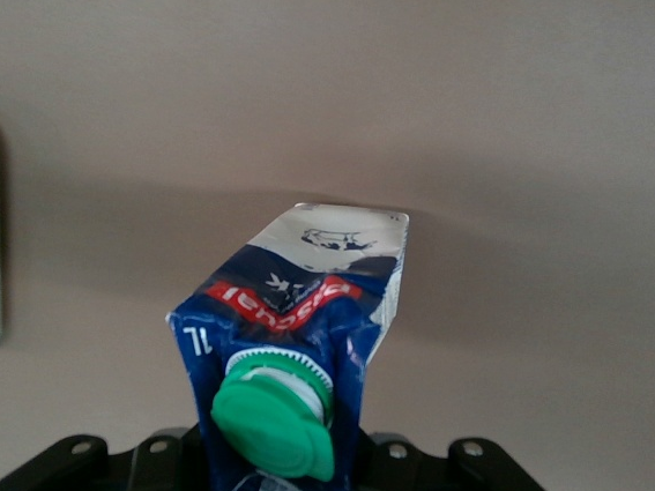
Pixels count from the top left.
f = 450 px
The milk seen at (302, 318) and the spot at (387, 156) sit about 231 millimetres from each other.
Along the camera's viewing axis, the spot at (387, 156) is 321 millimetres out.
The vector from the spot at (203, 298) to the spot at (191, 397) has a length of 319 millimetres.
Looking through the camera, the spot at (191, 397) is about 397 millimetres away.
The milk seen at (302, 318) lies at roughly 111 millimetres from the camera.
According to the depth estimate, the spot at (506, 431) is 407 millimetres from the camera.
